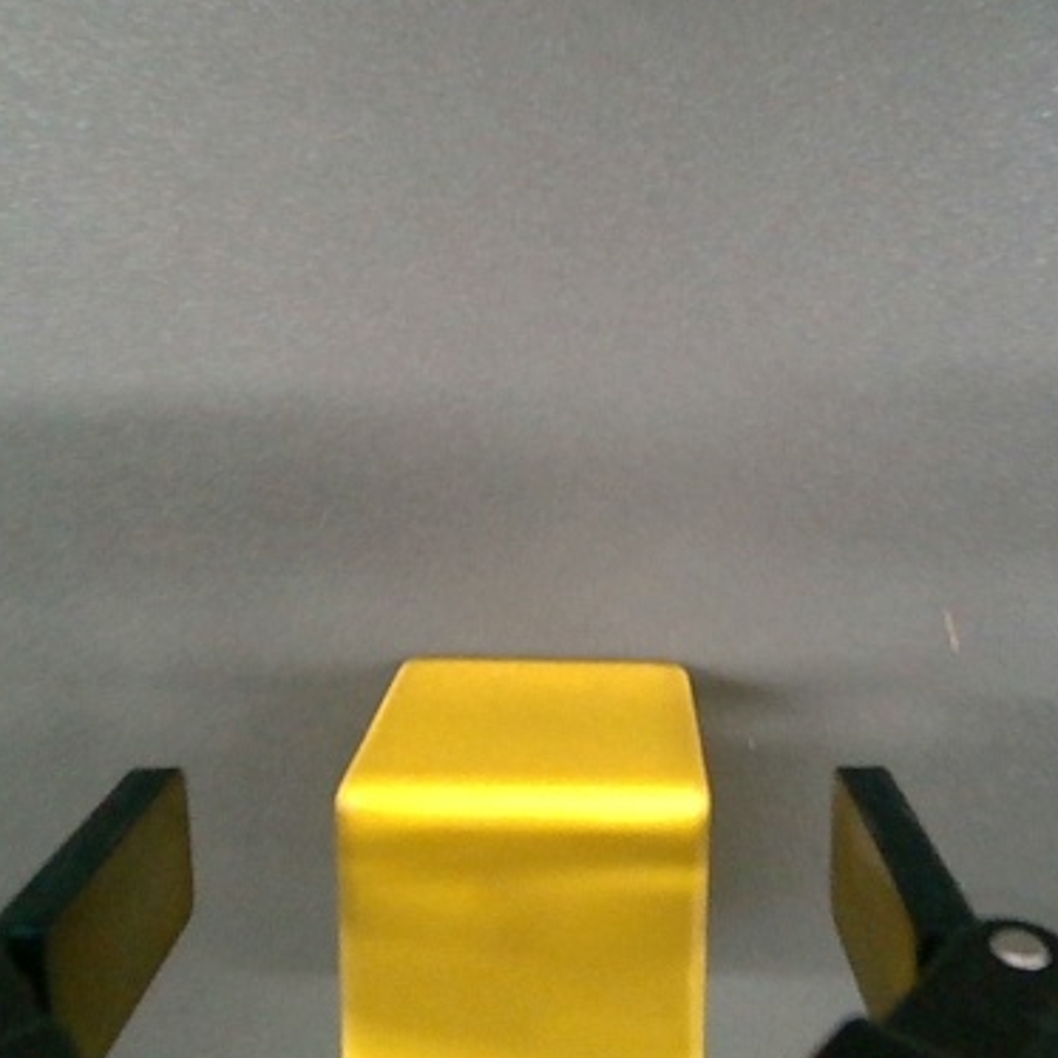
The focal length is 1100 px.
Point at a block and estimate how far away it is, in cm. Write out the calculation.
Location: (523, 866)
Edge pixels: (338, 876), (707, 876)
Apparent size = 707 − 338 = 369 px
Physical size ≈ 4.9 cm
Distance = focal length × physical size / apparent size = 1100 × 4.9 / 369 = 14.6 cm
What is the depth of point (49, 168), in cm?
17.8
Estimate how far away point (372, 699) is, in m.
0.190
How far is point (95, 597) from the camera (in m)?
0.188
